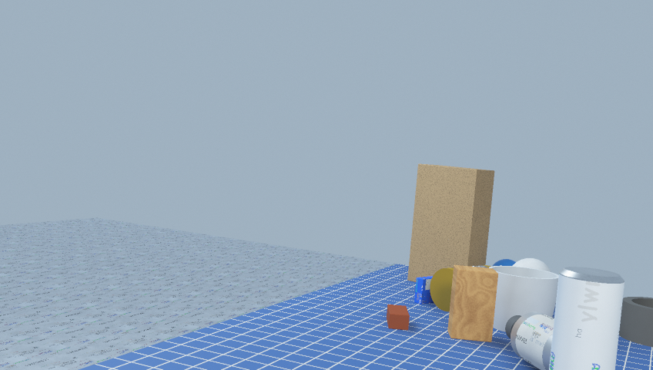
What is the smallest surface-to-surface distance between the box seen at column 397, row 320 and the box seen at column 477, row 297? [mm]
~51 millimeters
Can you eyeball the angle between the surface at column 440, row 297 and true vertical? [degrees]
~0 deg
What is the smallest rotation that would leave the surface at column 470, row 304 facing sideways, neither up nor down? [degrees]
~0 deg
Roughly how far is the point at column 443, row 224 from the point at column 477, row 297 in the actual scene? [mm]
~345 millimeters
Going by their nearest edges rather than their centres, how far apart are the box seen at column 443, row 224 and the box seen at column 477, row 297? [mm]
~273 millimeters
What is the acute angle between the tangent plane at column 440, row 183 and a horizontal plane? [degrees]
~90 deg
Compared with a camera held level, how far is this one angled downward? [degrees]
~3 deg
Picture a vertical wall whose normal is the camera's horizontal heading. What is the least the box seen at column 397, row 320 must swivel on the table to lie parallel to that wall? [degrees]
~88 deg
